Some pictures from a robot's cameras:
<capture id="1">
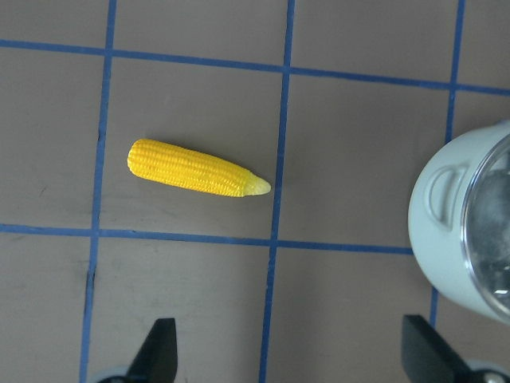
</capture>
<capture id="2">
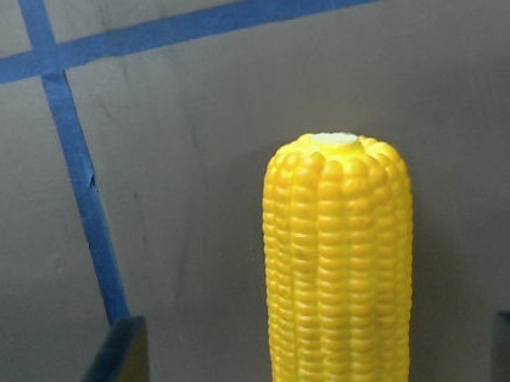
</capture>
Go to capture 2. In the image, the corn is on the right.
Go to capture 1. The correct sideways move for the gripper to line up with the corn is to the left.
